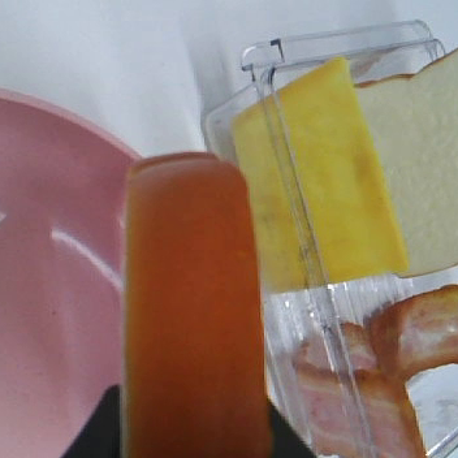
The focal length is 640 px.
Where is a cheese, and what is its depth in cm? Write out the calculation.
Location: (346, 203)
Edge pixels: (296, 80), (337, 282)
Apparent size = √((337 − 296)² + (282 − 80)²) = 206 px
Real size ≈ 8.0 cm
Depth = focal length × real size ÷ apparent size = 640 × 8.0 ÷ 206 = 24.9 cm
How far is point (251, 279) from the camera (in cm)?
8.3
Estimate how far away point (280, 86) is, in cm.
25.3
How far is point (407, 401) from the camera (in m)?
0.246
